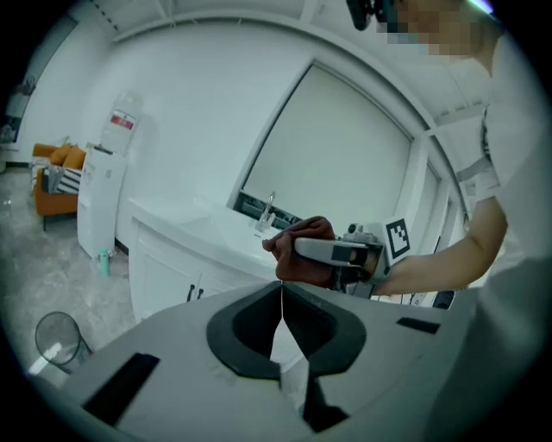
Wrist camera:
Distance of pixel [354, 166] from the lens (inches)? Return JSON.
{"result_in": 40.1}
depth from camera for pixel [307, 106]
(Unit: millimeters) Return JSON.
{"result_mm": 931}
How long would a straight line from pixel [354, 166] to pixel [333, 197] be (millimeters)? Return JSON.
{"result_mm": 370}
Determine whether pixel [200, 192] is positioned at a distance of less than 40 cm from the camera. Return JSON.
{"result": false}
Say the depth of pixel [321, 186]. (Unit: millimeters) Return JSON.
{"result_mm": 1013}
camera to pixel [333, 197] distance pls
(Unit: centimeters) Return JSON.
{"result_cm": 103.1}
